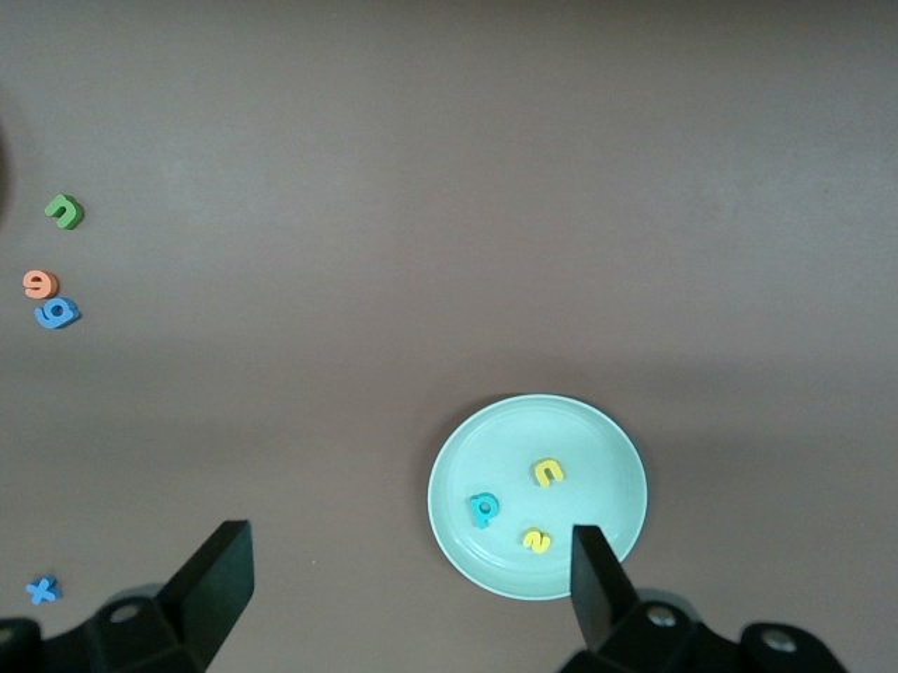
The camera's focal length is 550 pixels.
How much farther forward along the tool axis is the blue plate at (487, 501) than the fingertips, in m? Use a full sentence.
The approach depth from the fingertips to the blue plate at (487, 501) is about 0.328 meters.
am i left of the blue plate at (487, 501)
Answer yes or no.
yes
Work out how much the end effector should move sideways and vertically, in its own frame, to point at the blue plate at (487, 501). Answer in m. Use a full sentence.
Aligning the claw with the blue plate at (487, 501) in the gripper's own frame takes 0.047 meters right and 0.131 meters down.
